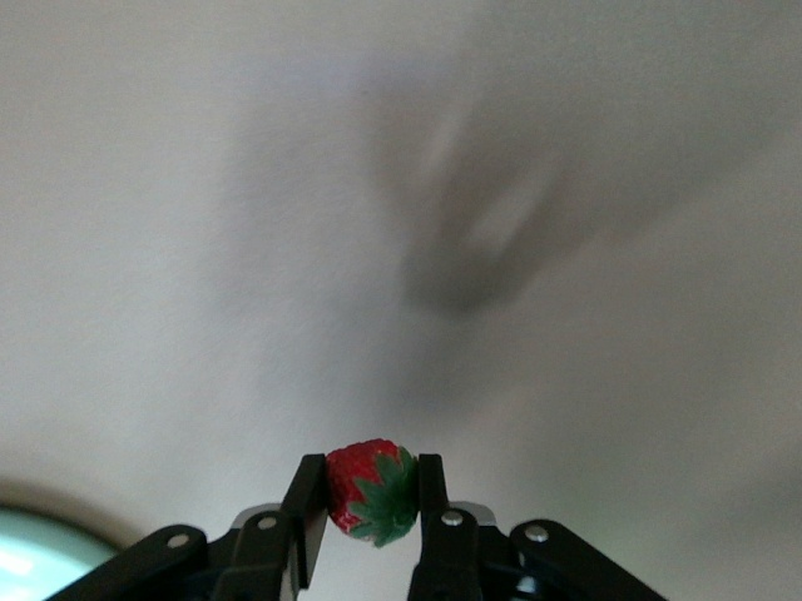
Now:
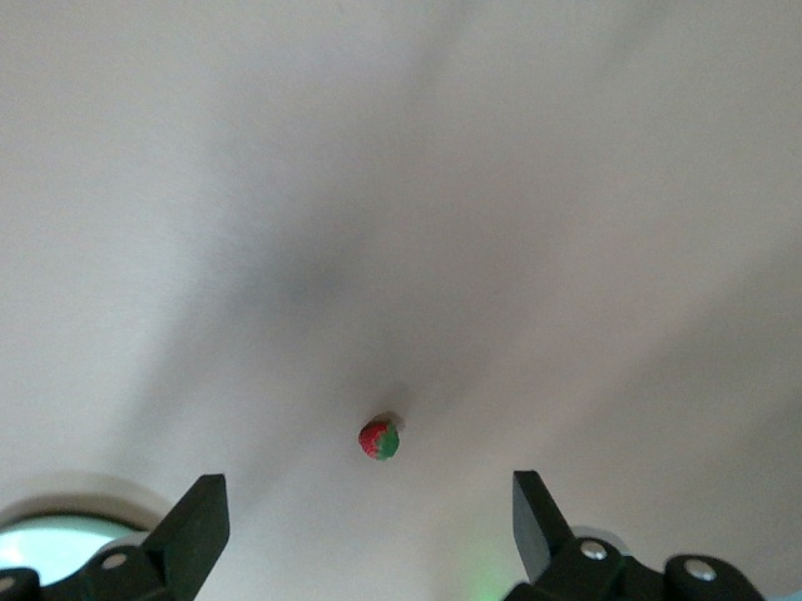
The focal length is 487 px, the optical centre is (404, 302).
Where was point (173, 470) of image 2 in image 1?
[119, 448]
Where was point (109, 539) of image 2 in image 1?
[48, 549]
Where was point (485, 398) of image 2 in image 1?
[641, 312]
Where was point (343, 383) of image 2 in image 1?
[357, 284]
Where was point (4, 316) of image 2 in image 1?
out of view
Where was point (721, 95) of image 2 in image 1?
out of view
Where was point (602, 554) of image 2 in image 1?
on the gripper
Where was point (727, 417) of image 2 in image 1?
out of view
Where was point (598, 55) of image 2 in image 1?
out of view
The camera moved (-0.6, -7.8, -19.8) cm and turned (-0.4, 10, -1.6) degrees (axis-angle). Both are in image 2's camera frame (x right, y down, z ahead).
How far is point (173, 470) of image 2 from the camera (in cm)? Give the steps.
Match in image 1: (119, 448)
Lens distortion: small
Without the rotation = (119, 448) rotated by (0.4, -10, 1.6) degrees = (-13, 453)
Parallax in x = -13 - 173 = -186 px
Pixels from centre = -13 - 404 = -417 px
Depth = (focal length * move right - pixels from centre * move ahead) / parallax = (487 * (-0.6) - (-417) * (-19.8)) / (-186) = (-292.2 - 8256.6) / (-186) = -8548.8 / (-186) = 46.0 cm
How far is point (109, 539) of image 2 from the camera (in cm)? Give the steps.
Match in image 1: (48, 549)
Lens distortion: small
Without the rotation = (48, 549) rotated by (0.4, -10, 1.6) degrees = (-110, 573)
Parallax in x = -110 - 109 = -219 px
Pixels from centre = -110 - 404 = -514 px
Depth = (focal length * move right - pixels from centre * move ahead) / parallax = (487 * (-0.6) - (-514) * (-19.8)) / (-219) = (-292.2 - 10177.2) / (-219) = -10469.4 / (-219) = 47.8 cm
